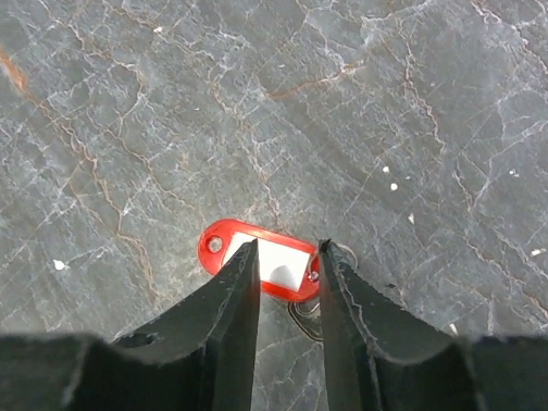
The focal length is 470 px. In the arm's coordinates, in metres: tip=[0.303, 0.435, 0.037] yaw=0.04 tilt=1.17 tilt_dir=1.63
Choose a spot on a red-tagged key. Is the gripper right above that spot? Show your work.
Red-tagged key: pixel (287, 259)
Where the gripper would land: (292, 261)
Offset right in the picture ≈ -0.001 m
Offset up in the picture ≈ 0.000 m
Picture right, in the arm's axes = (cos(yaw), sin(yaw)) = (cos(0.04), sin(0.04)) = (0.999, 0.040)
Picture up, in the arm's axes = (-sin(yaw), cos(yaw)) = (-0.040, 0.999)
Move = offset right × picture right + offset up × picture up = -0.001 × (0.999, 0.040) + 0.000 × (-0.040, 0.999) = (-0.001, 0.000) m
Target = tip + move = (0.303, 0.435) + (-0.001, 0.000) = (0.302, 0.435) m
Distance to move = √((-0.001)² + 0.000²) = 0.001 m
Lined up (within 0.02 m)? 0.001 < 0.02, so yes
